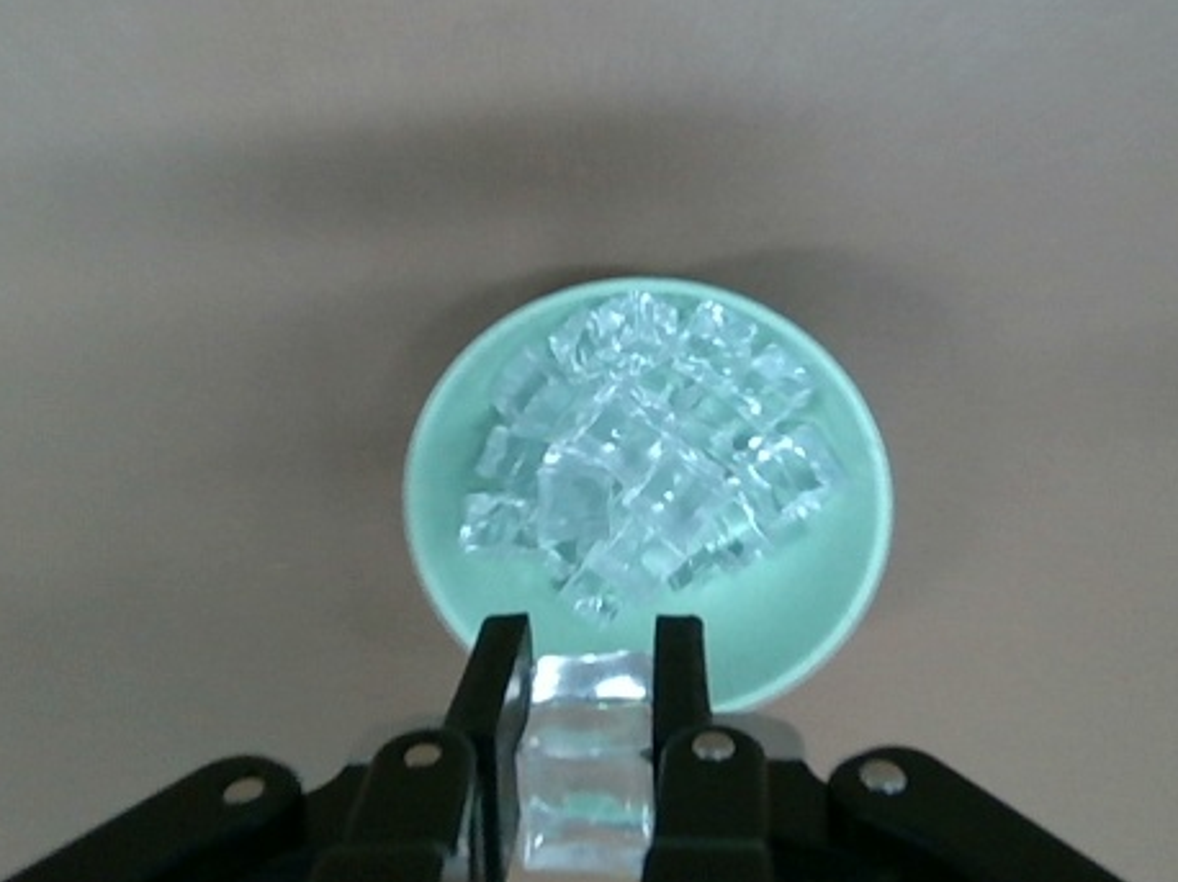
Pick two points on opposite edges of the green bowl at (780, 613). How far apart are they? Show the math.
Actual size ~ 13.1 cm
Opposite edges: (418, 422), (889, 541)
Apparent size = sqrt((889 - 418)**2 + (541 - 422)**2) = 486 px
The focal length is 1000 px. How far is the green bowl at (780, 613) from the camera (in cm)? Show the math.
Distance = focal length * actual size / apparent size = 1000 * 13.1 / 486 = 27.0 cm
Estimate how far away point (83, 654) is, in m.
0.352
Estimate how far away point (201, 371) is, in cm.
32.3
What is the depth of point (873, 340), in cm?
31.0
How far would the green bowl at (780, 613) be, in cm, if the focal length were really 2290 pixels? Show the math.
Distance = focal length * actual size / apparent size = 2290 * 13.1 / 486 = 61.7 cm
